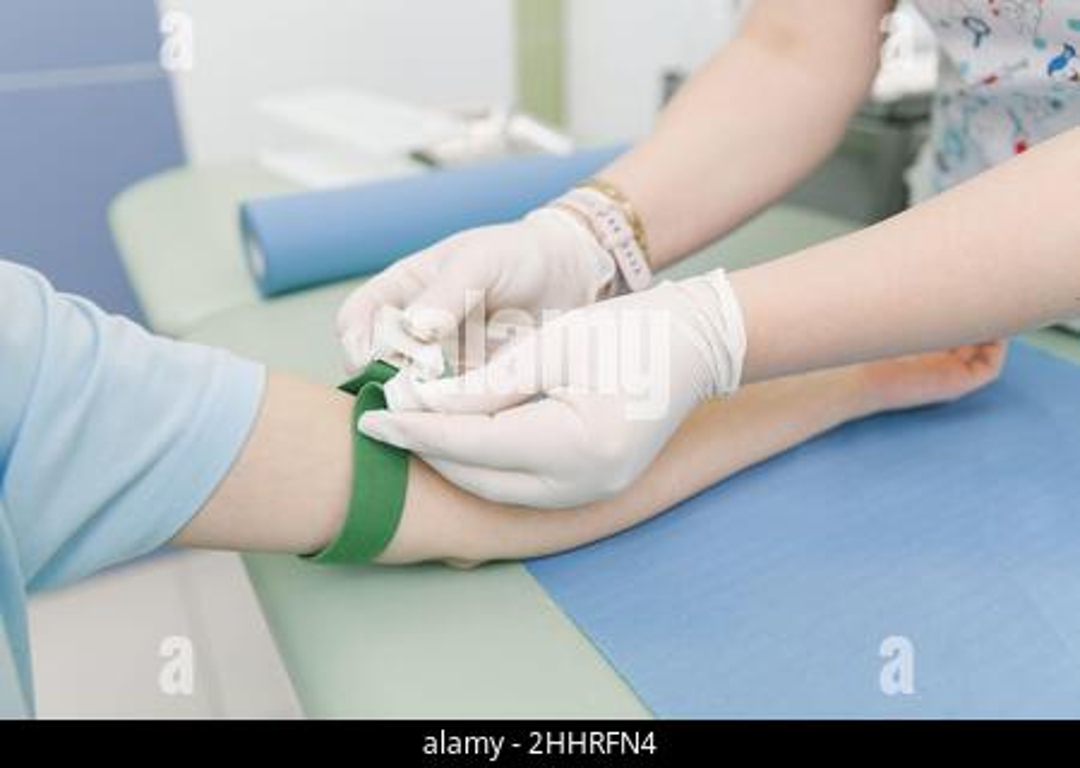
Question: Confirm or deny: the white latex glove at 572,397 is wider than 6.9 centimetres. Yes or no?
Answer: Yes.

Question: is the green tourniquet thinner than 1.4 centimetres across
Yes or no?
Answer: No.

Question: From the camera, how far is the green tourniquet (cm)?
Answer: 74.0 centimetres.

